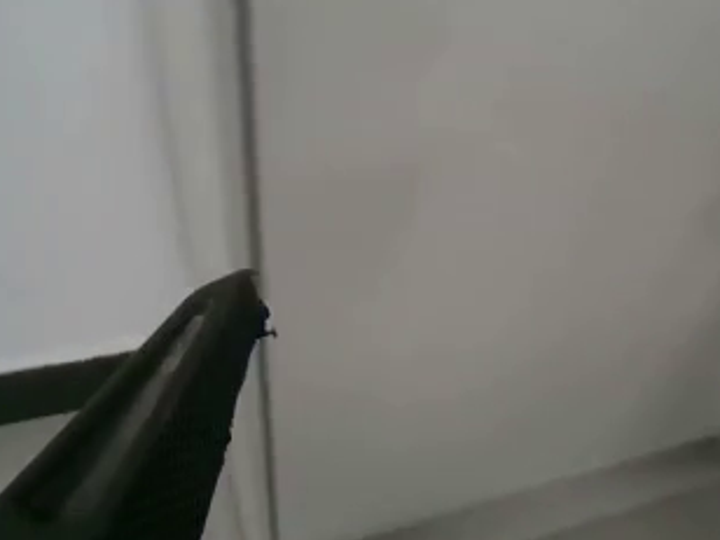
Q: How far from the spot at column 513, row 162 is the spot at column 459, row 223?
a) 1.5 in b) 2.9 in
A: a)
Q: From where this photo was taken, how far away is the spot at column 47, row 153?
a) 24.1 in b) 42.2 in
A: a)
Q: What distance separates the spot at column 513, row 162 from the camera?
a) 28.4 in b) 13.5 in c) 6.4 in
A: b)
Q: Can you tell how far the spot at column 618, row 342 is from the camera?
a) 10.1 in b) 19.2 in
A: b)
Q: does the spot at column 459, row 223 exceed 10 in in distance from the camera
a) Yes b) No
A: a)
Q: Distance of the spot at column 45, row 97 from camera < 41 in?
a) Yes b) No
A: a)
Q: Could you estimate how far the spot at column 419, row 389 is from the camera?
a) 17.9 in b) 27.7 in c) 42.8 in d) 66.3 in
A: a)
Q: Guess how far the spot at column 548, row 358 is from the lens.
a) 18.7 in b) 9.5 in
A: a)
